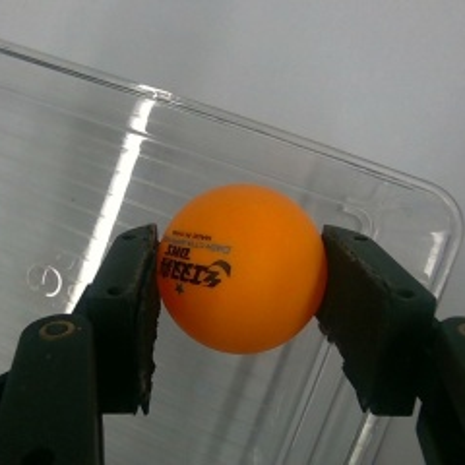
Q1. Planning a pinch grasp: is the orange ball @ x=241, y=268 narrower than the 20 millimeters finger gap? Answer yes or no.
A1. no

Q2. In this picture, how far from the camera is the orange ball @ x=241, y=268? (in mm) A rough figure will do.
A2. around 74 millimeters

